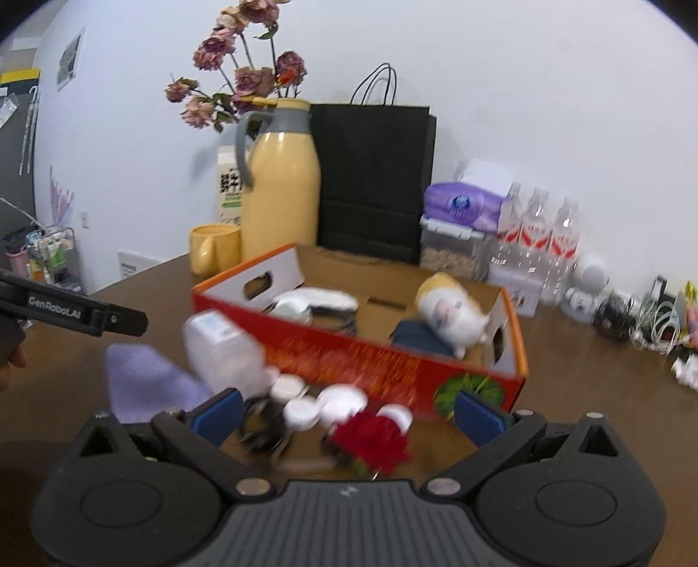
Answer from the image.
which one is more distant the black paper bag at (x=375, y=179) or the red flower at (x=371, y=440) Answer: the black paper bag
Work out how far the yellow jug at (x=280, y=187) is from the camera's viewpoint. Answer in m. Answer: 0.481 m
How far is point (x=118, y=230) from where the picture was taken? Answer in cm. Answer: 108.4 cm
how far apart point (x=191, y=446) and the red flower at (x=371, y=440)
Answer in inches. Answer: 6.4 in
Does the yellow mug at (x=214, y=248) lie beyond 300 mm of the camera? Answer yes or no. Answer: yes
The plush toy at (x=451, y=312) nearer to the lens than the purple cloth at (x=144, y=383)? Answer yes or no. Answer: no
